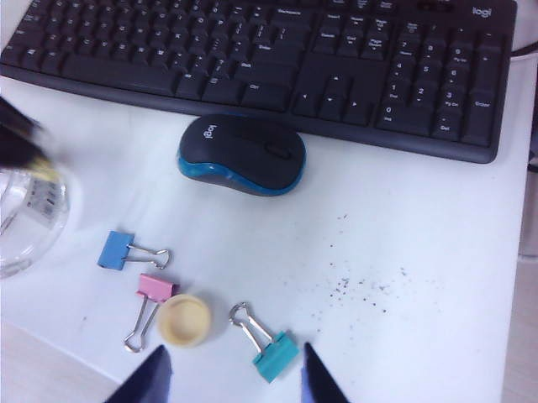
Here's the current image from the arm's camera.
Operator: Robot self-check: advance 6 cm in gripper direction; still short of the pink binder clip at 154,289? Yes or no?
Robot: yes
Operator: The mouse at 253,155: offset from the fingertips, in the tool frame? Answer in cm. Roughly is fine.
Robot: The gripper should go 1 cm left, 3 cm down and 18 cm forward.
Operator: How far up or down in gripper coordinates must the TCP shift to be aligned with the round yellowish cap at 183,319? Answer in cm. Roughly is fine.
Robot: Move the gripper 11 cm down.
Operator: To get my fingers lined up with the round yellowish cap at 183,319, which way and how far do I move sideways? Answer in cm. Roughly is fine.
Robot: Probably 5 cm left.
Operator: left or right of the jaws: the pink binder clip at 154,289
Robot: Left, I think.
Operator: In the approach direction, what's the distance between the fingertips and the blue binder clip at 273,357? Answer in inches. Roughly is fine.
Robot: It's 3 in.
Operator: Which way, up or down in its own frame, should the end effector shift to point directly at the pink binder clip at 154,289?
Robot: It's down.
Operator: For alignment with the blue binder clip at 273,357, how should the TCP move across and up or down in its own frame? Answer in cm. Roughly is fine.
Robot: It's 1 cm right and 11 cm down.
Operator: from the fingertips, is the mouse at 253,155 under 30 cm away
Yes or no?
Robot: yes
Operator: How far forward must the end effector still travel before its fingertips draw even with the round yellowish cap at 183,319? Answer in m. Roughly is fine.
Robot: 0.11 m or so.
